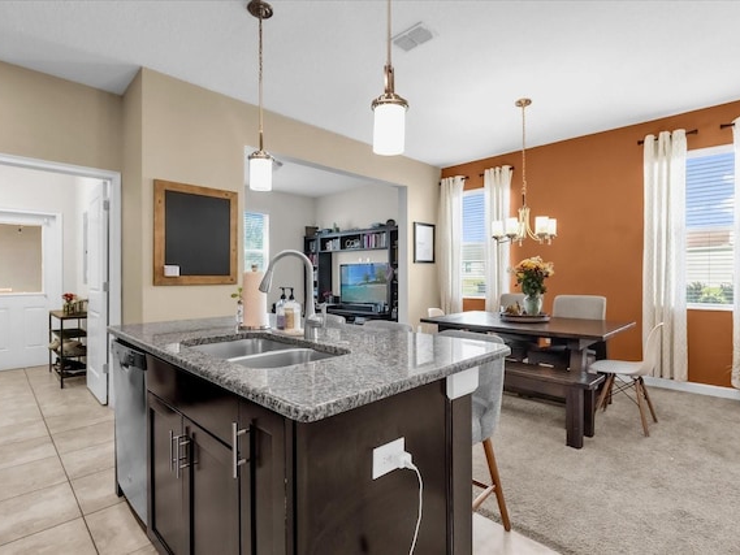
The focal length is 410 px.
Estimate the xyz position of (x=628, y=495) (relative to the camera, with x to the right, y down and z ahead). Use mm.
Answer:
(1371, 1156, 2142)

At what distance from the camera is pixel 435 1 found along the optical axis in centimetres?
247

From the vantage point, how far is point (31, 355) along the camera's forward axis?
542cm

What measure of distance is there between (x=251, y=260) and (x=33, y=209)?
122 inches

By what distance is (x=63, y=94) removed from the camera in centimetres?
337

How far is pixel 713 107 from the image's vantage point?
3930 mm

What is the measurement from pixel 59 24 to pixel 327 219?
5.50 m

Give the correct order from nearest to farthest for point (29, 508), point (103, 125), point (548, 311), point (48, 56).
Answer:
point (29, 508) → point (48, 56) → point (103, 125) → point (548, 311)

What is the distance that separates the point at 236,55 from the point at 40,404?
3.56 m

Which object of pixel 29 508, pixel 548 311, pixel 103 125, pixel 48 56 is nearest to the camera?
pixel 29 508

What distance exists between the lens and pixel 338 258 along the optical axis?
7660 mm

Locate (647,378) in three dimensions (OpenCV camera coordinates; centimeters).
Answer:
(296, 108, 431)

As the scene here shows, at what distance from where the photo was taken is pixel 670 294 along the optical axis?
13.4 feet

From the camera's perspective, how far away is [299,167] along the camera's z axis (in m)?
6.01

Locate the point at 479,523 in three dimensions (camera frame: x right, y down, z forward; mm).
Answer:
(530, 1189, 1971)

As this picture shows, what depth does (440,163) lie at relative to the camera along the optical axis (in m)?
5.97

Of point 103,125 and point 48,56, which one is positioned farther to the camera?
point 103,125

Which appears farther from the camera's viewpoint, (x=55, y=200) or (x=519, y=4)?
(x=55, y=200)

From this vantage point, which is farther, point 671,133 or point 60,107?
point 671,133

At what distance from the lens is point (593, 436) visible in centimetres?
292

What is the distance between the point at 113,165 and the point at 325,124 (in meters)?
2.04

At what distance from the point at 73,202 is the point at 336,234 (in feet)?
12.6

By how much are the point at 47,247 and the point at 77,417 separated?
10.8ft
